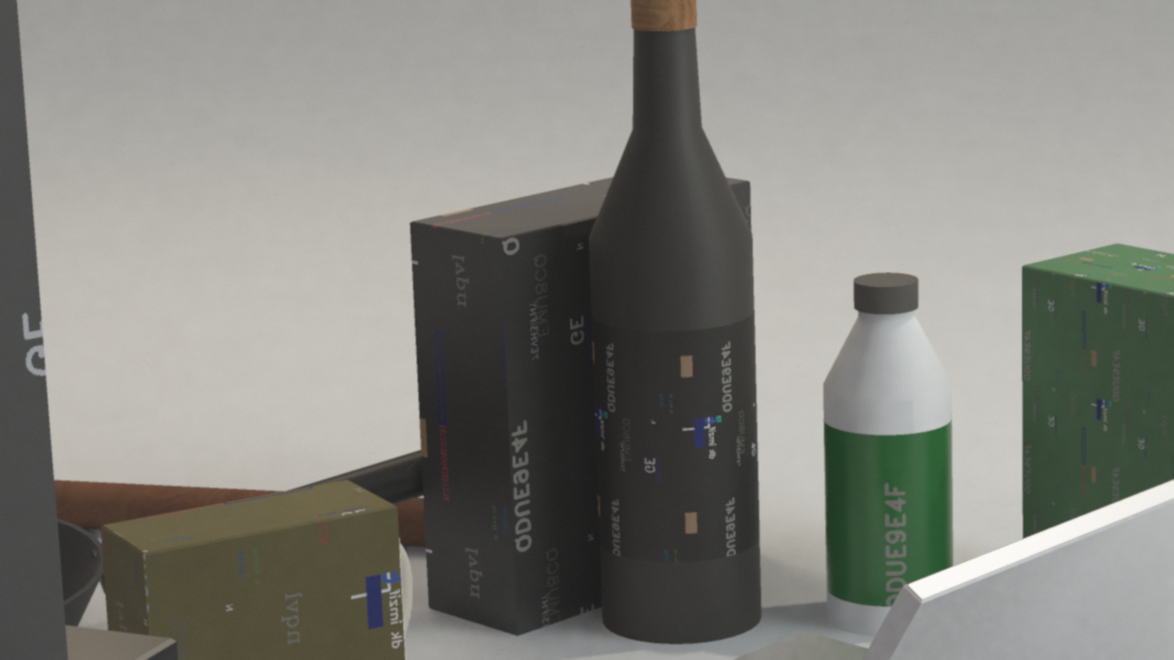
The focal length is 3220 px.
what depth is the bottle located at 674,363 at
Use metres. About 1.5 m
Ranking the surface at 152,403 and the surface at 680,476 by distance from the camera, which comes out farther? The surface at 152,403
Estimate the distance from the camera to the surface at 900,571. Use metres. About 1.5 m
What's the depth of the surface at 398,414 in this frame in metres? About 1.9 m
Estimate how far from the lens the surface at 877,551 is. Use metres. About 1.5 m
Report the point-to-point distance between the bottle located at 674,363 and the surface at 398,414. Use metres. About 0.5 m
